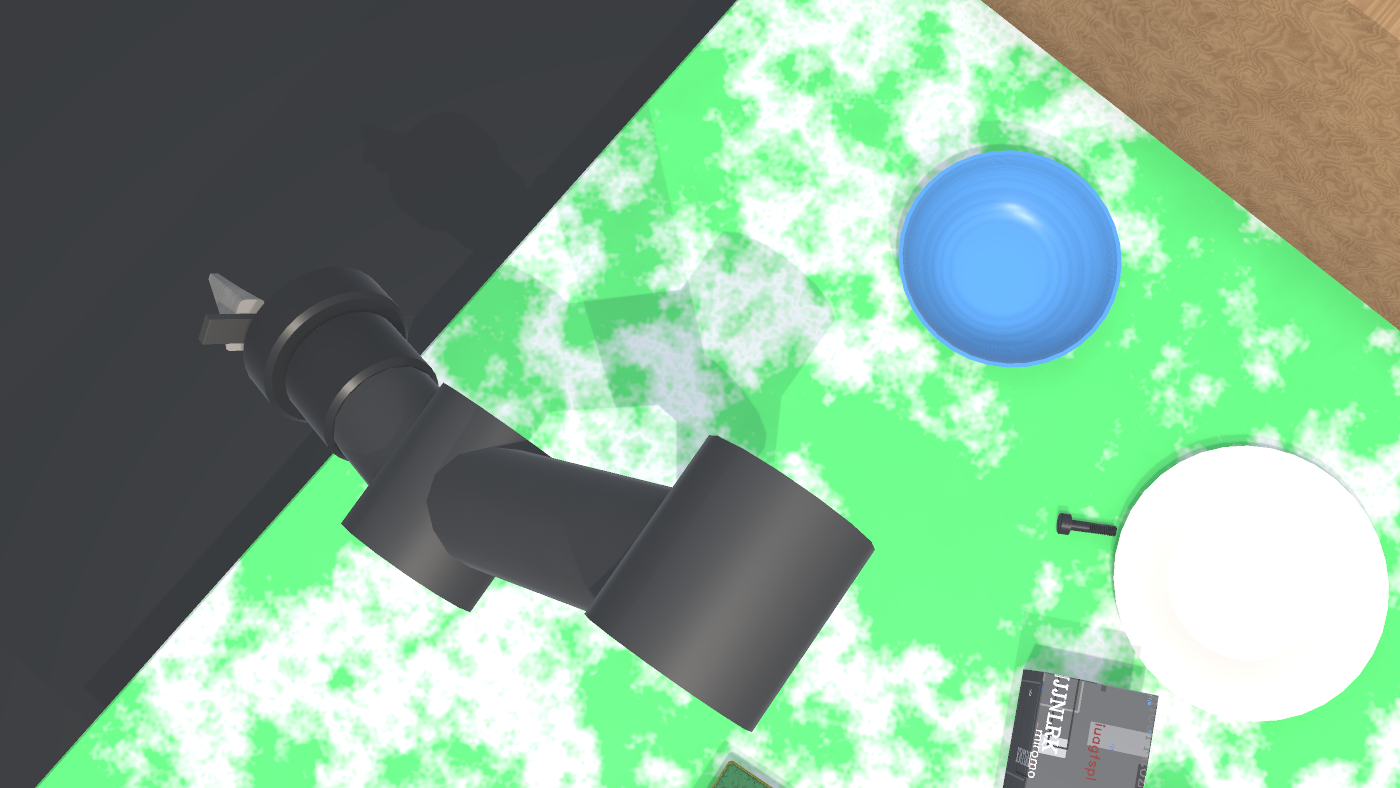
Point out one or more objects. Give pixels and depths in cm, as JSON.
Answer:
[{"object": "plate", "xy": [1251, 583], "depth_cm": 111.6}, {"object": "bowl", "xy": [1010, 259], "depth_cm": 115.3}]

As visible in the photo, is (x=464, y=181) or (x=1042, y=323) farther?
(x=464, y=181)

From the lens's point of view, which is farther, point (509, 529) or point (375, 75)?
point (375, 75)

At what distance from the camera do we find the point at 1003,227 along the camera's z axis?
1157 millimetres

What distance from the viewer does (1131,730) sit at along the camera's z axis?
103.3cm

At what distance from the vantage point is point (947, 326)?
1130 millimetres

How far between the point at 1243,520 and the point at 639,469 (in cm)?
43.7

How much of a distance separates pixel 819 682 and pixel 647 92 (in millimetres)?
1040

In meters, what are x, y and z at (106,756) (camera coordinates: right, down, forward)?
(-0.422, 0.258, 1.109)

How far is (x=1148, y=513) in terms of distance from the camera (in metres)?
1.115

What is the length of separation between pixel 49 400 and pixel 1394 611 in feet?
4.994

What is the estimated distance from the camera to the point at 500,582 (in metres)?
1.125

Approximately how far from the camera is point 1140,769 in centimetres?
102.9

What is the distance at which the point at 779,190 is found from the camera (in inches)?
45.93

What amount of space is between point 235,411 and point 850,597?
3.415 ft

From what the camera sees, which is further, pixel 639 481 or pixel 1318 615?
pixel 1318 615

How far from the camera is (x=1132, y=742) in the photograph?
1032 millimetres

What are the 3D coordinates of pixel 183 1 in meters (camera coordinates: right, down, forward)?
(-0.656, -0.499, 1.983)
